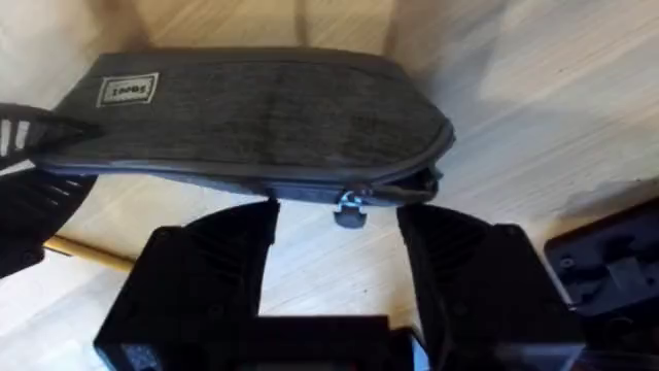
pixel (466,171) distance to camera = 25.5 centimeters
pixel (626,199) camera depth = 24.4 centimeters
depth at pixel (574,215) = 25.5 centimeters
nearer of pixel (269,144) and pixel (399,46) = pixel (269,144)
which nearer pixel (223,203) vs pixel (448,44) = pixel (448,44)
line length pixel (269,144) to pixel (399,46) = 10.9 centimeters
